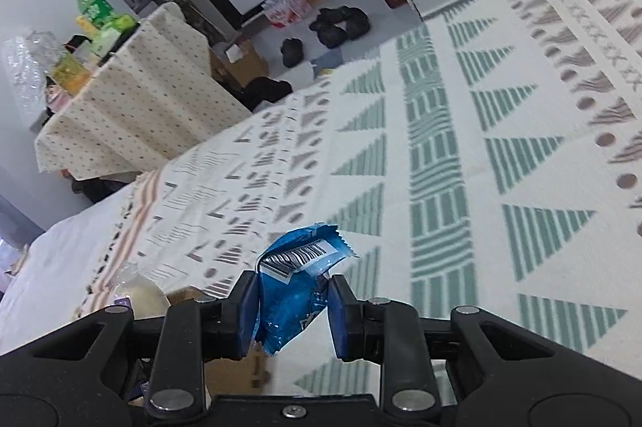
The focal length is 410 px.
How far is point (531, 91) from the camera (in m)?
0.345
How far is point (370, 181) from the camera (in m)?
0.422
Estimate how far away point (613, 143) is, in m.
0.251
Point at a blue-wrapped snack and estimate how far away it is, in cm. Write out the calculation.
Pixel: (293, 268)
Edge pixels: (264, 253), (322, 309)
Size in the image = √((322 − 264)² + (309 − 253)²) = 81 px
Real size ≈ 2.7 cm
Depth = focal length × real size ÷ size in the image = 410 × 2.7 ÷ 81 = 13.7 cm
